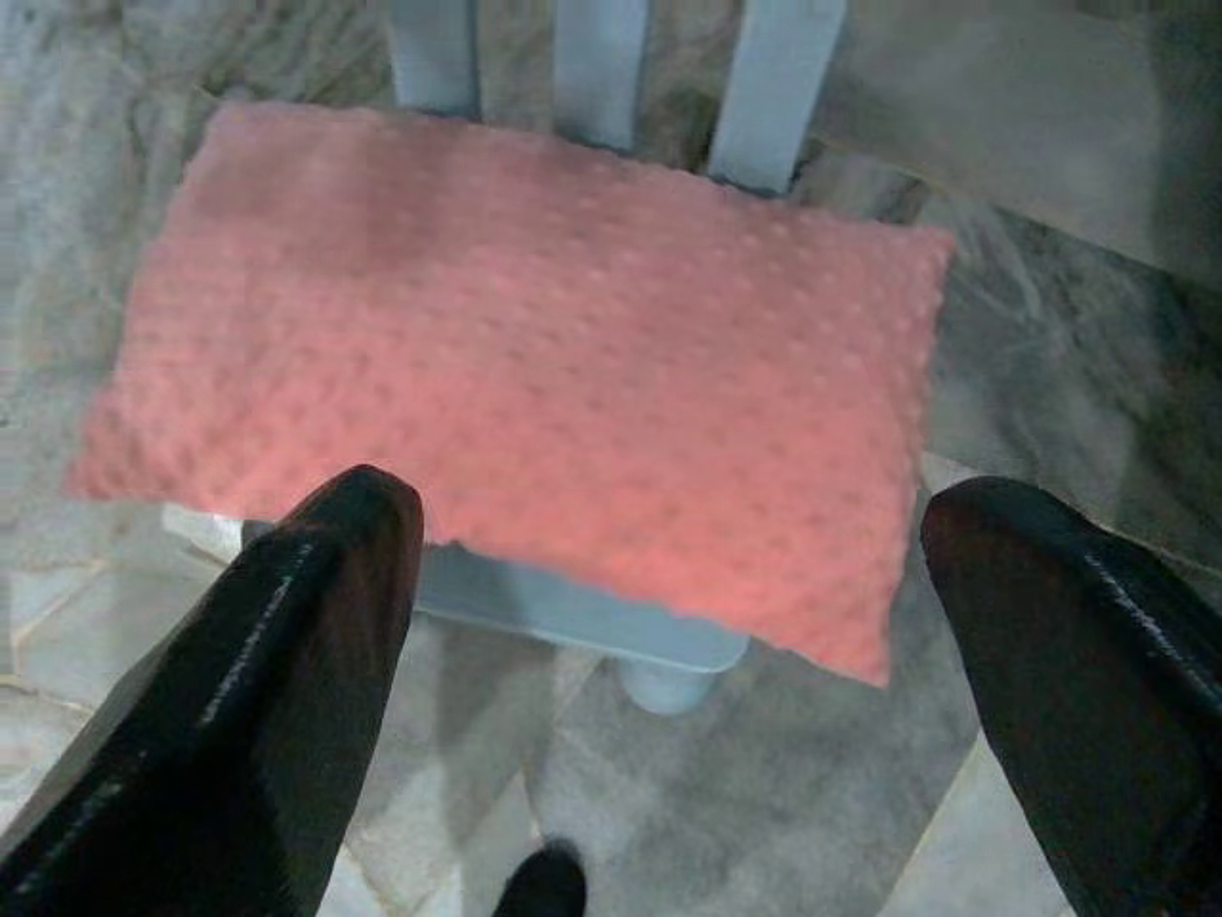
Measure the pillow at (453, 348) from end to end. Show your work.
Physical size: about 40.4 cm
Endpoints: (138, 273), (915, 458)
Apparent size = sqrt((915 - 138)^2 + (458 - 273)^2) = 799 px
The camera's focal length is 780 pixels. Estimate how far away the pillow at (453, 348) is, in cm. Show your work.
Distance = focal length * physical size / apparent size = 780 * 40.4 / 799 = 39.4 cm
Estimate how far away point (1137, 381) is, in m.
0.813
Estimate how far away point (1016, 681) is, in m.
0.085
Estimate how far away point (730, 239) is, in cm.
40.9
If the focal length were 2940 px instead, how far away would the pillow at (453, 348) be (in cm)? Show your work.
Distance = focal length * physical size / apparent size = 2940 * 40.4 / 799 = 148.7 cm
